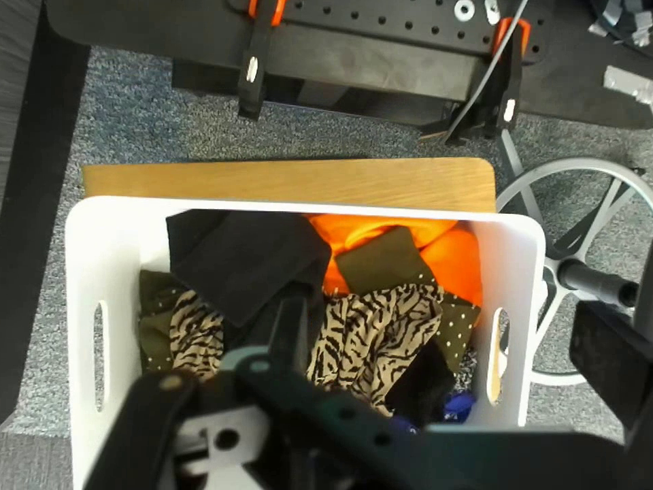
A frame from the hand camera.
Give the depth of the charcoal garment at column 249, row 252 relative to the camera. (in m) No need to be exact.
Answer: Approximately 0.44 m.
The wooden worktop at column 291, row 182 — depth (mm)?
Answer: Approximately 543 mm.
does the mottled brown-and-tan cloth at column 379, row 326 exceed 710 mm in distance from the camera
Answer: No.
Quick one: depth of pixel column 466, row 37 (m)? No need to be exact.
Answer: Approximately 0.46 m.
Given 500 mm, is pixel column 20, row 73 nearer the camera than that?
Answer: No.
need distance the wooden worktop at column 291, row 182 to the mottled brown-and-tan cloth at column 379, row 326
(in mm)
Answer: Approximately 182 mm.
